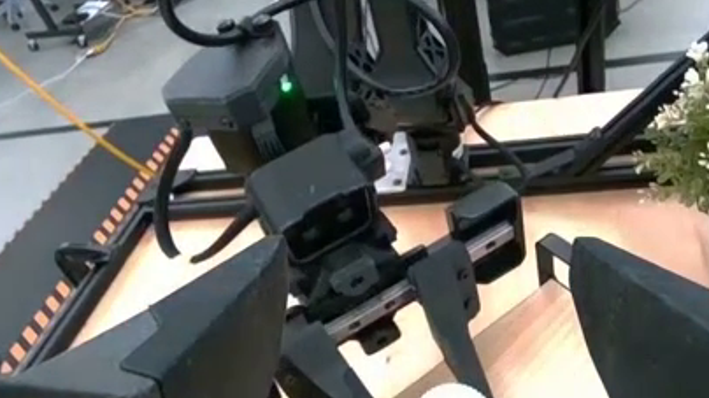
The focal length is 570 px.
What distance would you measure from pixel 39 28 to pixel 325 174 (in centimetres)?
526.8

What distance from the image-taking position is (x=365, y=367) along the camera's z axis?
0.472 metres

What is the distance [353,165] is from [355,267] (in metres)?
0.050

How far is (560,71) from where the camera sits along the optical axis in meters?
2.245

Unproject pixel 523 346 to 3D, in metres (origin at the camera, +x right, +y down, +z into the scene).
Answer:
(0.088, 0.076, 0.295)

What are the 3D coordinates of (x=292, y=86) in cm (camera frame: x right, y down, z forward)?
(-3.2, -5.8, 29.2)

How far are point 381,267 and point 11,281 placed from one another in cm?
232.1

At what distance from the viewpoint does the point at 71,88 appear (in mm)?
3678

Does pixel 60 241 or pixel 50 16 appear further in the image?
pixel 50 16

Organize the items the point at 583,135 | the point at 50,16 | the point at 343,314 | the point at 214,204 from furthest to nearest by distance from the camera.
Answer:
the point at 50,16
the point at 214,204
the point at 583,135
the point at 343,314

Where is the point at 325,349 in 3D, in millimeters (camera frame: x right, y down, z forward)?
(-13, 68, 260)

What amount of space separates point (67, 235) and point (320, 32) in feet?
7.496

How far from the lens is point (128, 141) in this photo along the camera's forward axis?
2.870m

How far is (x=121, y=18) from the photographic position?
14.921 ft

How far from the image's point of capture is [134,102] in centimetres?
323.9

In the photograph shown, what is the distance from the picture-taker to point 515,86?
226.1 centimetres

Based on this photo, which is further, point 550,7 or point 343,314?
point 550,7

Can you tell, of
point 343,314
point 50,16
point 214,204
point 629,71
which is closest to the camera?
point 343,314

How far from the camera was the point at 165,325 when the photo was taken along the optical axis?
0.074 metres

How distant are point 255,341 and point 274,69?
0.217 m

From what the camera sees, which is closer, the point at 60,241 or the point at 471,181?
the point at 471,181

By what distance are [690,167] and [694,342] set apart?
1.147 ft

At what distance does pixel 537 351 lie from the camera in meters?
0.291
